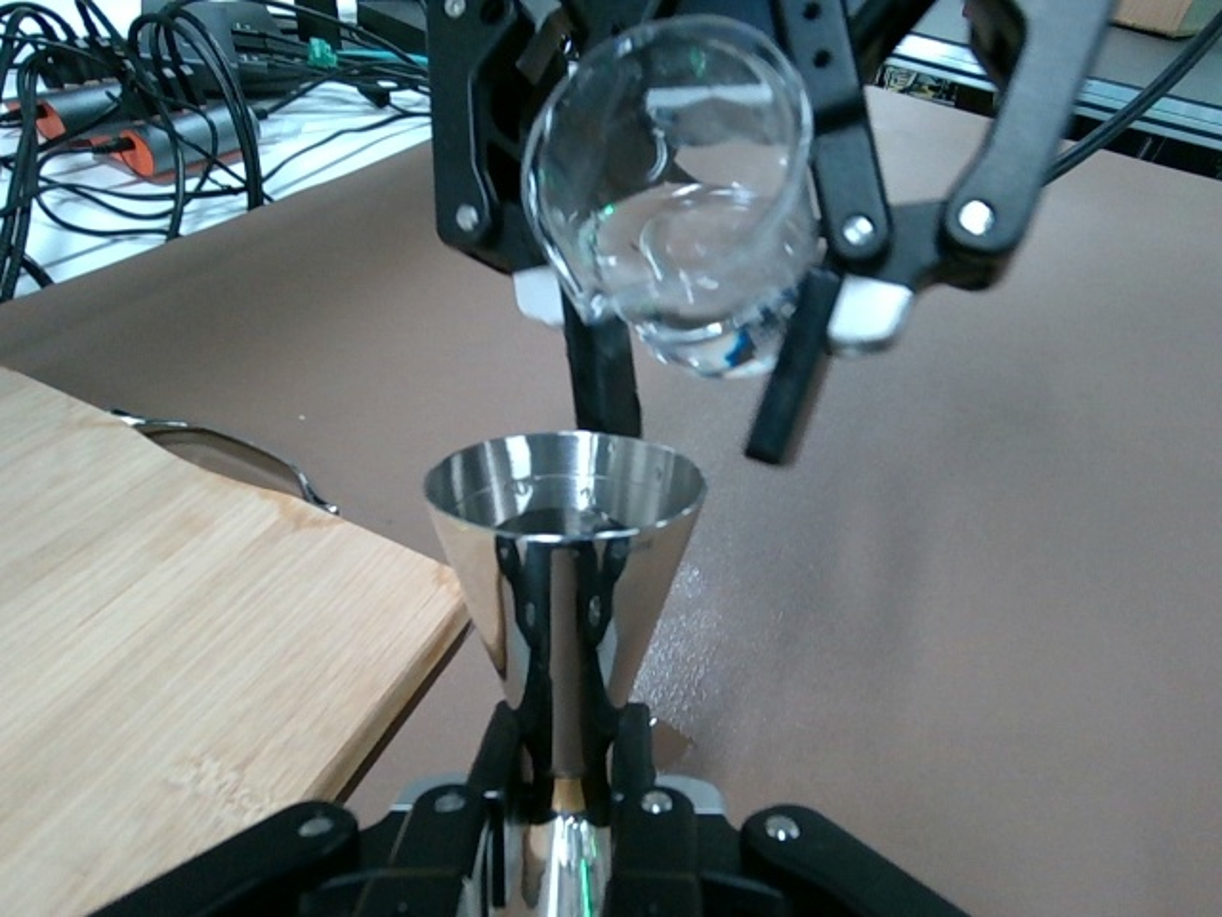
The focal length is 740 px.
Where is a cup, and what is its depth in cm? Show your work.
Position in the image: (669, 199)
Edge pixels: (524, 195), (812, 195)
Size in the image = 812 - 524 = 288 px
True size ~ 5.9 cm
Distance = focal length * true size / size in the image = 740 * 5.9 / 288 = 15.2 cm
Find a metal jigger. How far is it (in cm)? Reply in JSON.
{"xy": [548, 545], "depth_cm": 10.6}
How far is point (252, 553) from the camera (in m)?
0.248
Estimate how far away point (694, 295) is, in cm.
14.6
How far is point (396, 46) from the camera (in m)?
0.729
